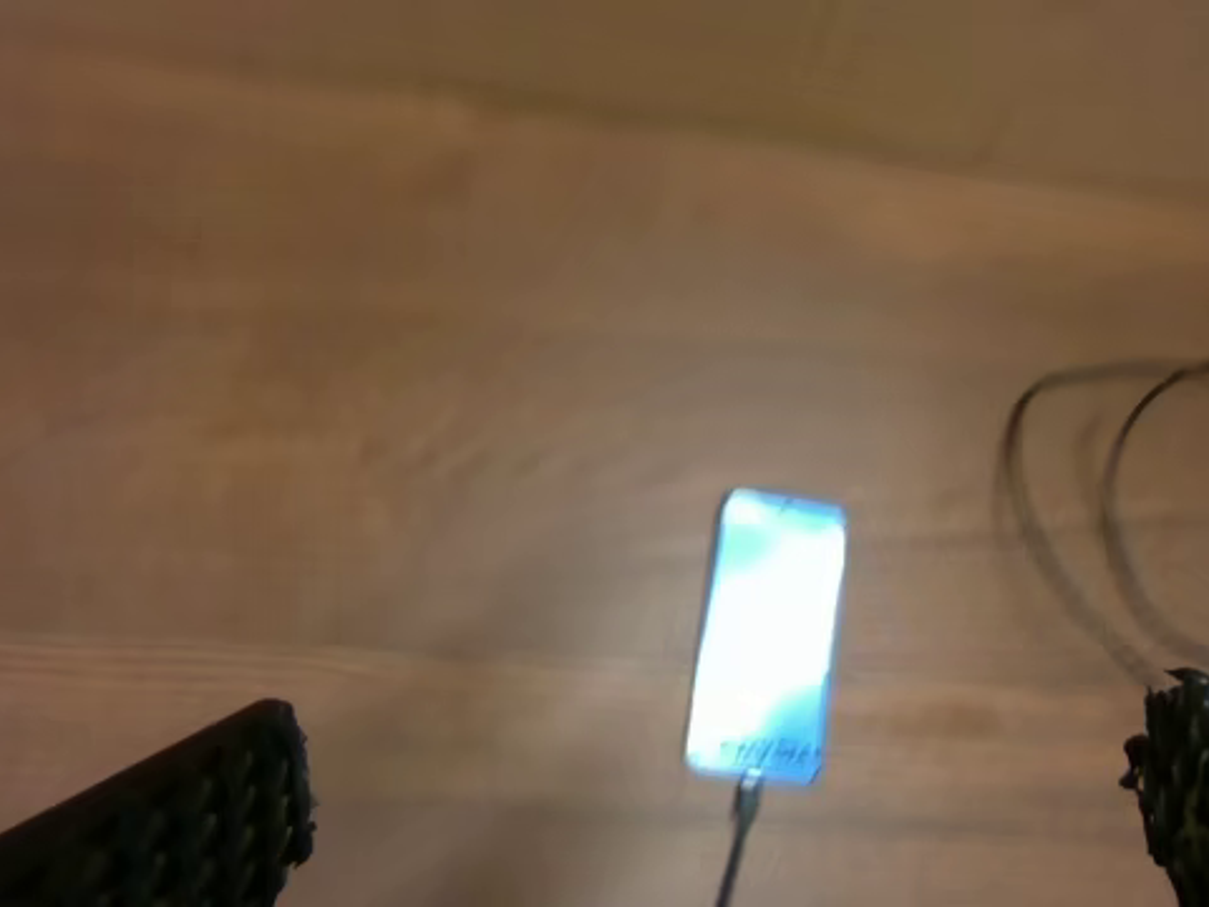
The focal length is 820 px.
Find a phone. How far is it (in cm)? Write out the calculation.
Pixel: (764, 663)
Opposite edges: (752, 772), (785, 494)
Size in pixels = √((785 − 752)² + (772 − 494)²) = 280 px
True size ≈ 15.9 cm
Depth = focal length × true size ÷ size in pixels = 820 × 15.9 ÷ 280 = 46.6 cm
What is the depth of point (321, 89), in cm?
54.3
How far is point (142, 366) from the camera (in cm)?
47.3
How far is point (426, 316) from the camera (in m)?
0.507
